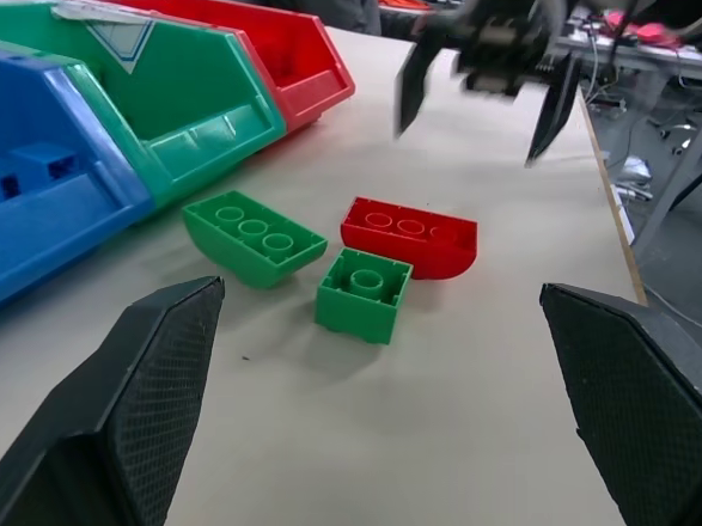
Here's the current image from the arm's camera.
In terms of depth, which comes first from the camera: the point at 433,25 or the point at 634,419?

Of the point at 433,25 and the point at 634,419, the shallower in depth is the point at 634,419.

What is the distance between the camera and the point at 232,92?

The distance between the lens and the point at 232,92 is 28.2 centimeters.

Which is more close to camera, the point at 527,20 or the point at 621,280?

For the point at 527,20 versus the point at 621,280, closer to the camera is the point at 621,280.

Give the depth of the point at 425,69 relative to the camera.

The point at 425,69 sits 31.1 centimeters from the camera.

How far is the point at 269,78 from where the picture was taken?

From where the picture was taken, the point at 269,78 is about 29.1 centimeters away.

